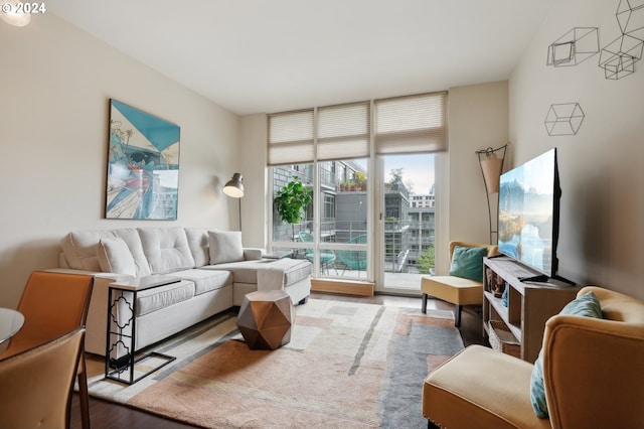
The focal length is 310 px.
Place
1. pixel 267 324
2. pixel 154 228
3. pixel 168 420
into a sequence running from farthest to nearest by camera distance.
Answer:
pixel 154 228, pixel 267 324, pixel 168 420

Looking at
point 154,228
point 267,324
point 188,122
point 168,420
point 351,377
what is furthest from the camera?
point 188,122

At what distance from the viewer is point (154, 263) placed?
123 inches

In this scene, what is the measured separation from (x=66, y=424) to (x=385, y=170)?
4097 mm

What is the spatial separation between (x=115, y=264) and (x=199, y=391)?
131 cm

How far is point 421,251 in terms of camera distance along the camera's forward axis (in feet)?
14.0

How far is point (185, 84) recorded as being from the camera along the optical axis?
3910 mm

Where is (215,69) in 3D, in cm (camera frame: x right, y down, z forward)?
(-121, -165, 353)

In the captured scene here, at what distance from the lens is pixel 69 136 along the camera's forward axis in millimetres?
2695

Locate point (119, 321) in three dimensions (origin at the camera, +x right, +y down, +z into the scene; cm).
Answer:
(-138, 73, 210)

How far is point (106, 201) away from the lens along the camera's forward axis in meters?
2.98

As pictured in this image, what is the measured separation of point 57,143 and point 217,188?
213 centimetres

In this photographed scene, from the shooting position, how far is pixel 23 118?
239cm

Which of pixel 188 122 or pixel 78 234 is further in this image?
pixel 188 122

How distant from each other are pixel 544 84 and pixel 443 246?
216 cm

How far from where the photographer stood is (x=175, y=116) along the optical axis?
3.82 m

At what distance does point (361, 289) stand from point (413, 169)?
1.82 metres

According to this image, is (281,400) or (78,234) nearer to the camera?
(281,400)

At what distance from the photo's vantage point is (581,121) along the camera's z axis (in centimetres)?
199

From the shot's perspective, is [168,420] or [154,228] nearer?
[168,420]

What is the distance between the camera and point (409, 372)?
2.07 m

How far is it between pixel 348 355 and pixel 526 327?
1.20 m

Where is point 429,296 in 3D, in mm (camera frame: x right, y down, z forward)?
(1420, 1086, 4086)
